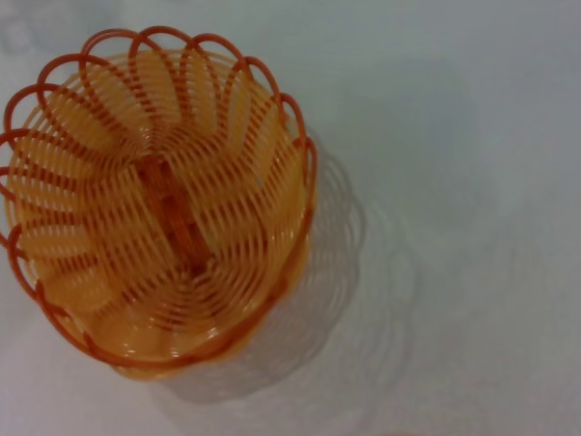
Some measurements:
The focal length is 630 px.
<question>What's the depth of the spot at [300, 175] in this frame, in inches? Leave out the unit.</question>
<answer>10.6</answer>
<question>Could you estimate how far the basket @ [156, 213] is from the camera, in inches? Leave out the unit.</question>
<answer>11.7</answer>
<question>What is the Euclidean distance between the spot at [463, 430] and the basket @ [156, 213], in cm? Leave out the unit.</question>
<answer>16.3</answer>
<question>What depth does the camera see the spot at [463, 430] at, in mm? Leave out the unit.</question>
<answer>244</answer>
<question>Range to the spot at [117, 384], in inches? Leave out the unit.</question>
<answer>10.9</answer>
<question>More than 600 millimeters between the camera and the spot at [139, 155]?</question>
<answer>no</answer>
